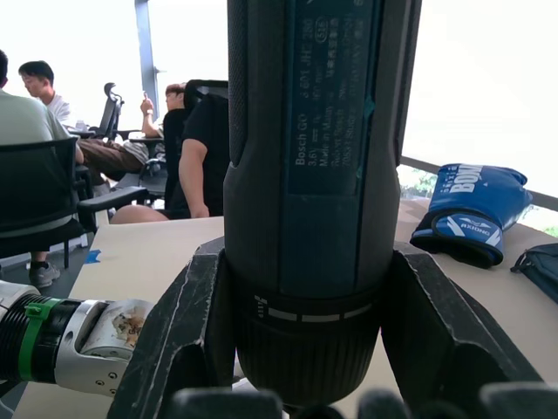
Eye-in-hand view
Quick sanity check: the point at (235,282) more than 0.03 m out from the camera? True or false?
=> True
the point at (513,278) further than 1 m from cam
True or false?
=> False
What's the distance from my viewpoint to the point at (359,286)?
=> The depth is 0.070 m.
What's the range from the camera to the point at (430,301)?
=> Roughly 0.062 m from the viewpoint.
Tell me the distance between the camera and the point at (274,314).
=> It's roughly 0.071 m from the lens.
